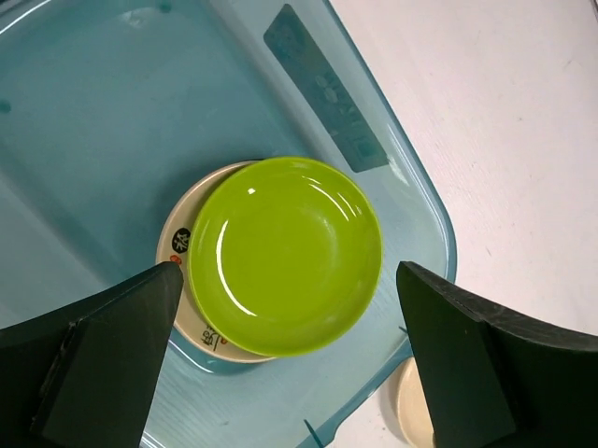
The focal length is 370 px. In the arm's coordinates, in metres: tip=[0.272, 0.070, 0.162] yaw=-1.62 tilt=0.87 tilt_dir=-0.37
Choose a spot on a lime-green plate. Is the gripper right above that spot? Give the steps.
Lime-green plate: pixel (285, 259)
Where the gripper would land: (233, 239)
Gap right in the image ≈ 0.040 m
Gap up in the image ≈ -0.017 m
Image right, in the arm's axes = (cos(yaw), sin(yaw)) = (cos(-1.62), sin(-1.62)) = (-0.049, -0.999)
Image up, in the arm's axes = (-sin(yaw), cos(yaw)) = (0.999, -0.049)
Move = gap right · image right + gap up · image up = 0.040 · (-0.049, -0.999) + (-0.017) · (0.999, -0.049) = (-0.019, -0.039) m
Target = tip + move = (0.272, 0.070) + (-0.019, -0.039) = (0.253, 0.031) m
Length of the move = √((-0.019)² + (-0.039)²) = 0.043 m
Lined up (within 0.02 m)? 0.043 ≥ 0.02, so no
